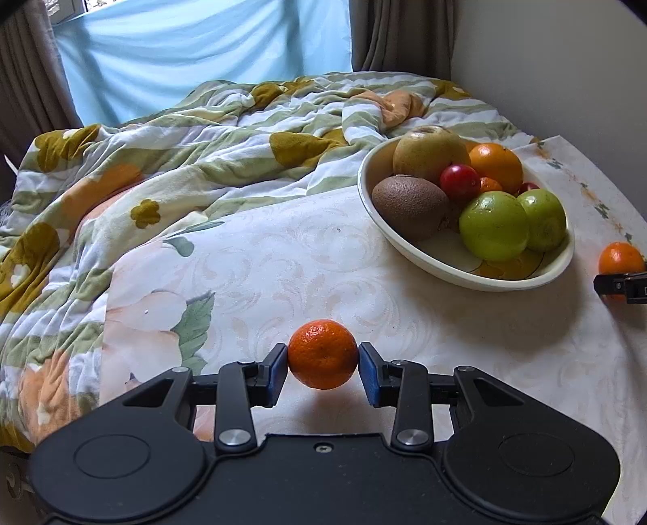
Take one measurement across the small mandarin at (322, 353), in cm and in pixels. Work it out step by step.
True size ≈ 3.4 cm
Edge pixels: (321, 319), (325, 389)
Size in pixels = sqrt((325 - 321)^2 + (389 - 319)^2) = 70 px
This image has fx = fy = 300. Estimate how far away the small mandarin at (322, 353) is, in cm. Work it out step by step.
Distance = focal length * true size / size in pixels = 300 * 3.4 / 70 = 14.6 cm
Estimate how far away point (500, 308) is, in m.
0.20
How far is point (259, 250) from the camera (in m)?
0.24
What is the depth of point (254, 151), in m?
0.59
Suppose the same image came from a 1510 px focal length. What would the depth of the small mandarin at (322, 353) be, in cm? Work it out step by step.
Distance = focal length * true size / size in pixels = 1510 * 3.4 / 70 = 73.3 cm
